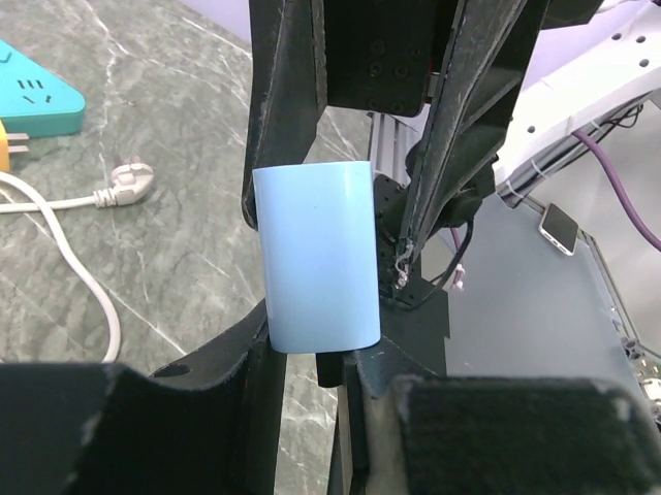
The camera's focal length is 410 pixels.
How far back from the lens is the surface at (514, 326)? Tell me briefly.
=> About 52.5cm.
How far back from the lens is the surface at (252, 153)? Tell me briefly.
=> About 11.5cm.
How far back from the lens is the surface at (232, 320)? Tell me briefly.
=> About 32.8cm.
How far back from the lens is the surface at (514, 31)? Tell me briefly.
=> About 12.8cm.
